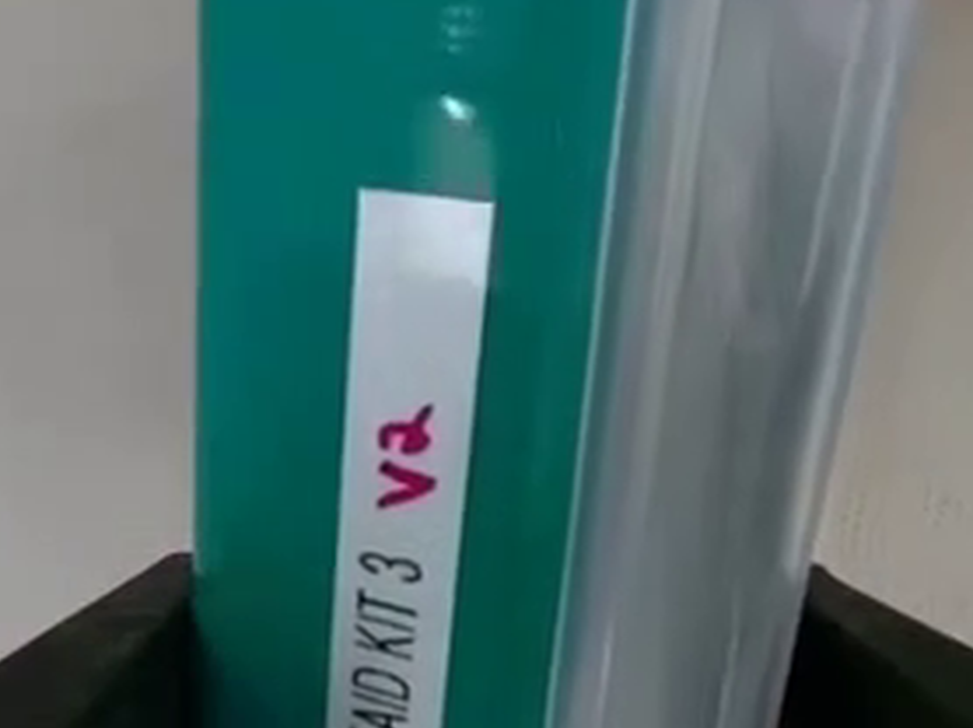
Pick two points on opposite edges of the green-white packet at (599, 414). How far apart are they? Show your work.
True size ≈ 4.6 cm
Edges: (196, 409), (836, 417)
Size in pixels = √((836 - 196)² + (417 - 409)²) = 640 px
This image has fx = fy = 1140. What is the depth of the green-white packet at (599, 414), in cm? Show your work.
Depth = focal length × true size / size in pixels = 1140 × 4.6 / 640 = 8.2 cm
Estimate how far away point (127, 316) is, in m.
0.178
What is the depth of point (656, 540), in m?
0.077
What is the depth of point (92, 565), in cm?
18.7
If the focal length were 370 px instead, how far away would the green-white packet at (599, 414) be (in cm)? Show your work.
Depth = focal length × true size / size in pixels = 370 × 4.6 / 640 = 2.7 cm
